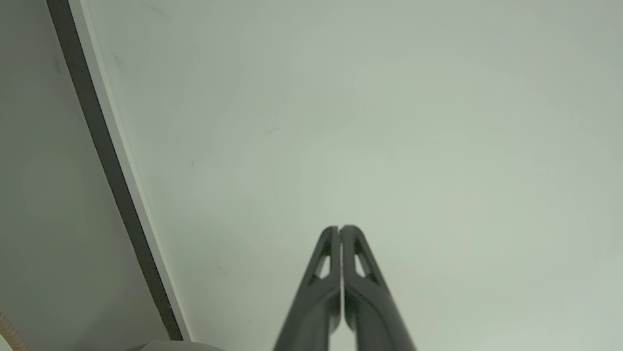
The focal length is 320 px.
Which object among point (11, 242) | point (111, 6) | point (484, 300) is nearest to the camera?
point (11, 242)

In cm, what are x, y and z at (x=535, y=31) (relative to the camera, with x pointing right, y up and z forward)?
(37.7, 24.4, 53.0)

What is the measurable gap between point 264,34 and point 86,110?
38.9 cm

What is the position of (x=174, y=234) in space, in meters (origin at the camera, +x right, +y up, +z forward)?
(-0.328, -0.144, 0.775)

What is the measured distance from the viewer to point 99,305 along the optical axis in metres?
0.677

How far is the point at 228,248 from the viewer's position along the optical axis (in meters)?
0.778

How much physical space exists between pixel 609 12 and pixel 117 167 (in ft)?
3.151

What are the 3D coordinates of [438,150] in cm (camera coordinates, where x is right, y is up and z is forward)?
(25.4, 4.9, 63.2)

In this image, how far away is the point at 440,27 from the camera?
54.8 cm

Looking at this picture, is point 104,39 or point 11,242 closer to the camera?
point 11,242

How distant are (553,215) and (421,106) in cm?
39.3

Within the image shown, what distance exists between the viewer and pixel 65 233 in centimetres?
61.1

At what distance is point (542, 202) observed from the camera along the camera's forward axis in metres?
0.645

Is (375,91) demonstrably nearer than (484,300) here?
Yes

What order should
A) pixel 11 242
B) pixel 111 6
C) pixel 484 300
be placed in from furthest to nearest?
pixel 484 300 > pixel 111 6 > pixel 11 242

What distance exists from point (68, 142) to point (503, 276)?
38.94 inches

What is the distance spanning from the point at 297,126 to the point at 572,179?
0.574m

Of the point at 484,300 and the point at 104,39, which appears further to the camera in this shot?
the point at 484,300

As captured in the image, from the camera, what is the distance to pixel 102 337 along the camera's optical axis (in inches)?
26.65

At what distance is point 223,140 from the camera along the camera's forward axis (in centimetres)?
66.7

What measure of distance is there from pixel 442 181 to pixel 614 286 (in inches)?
22.06

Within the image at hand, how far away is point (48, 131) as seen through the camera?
0.590m

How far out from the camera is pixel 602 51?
1.719 ft
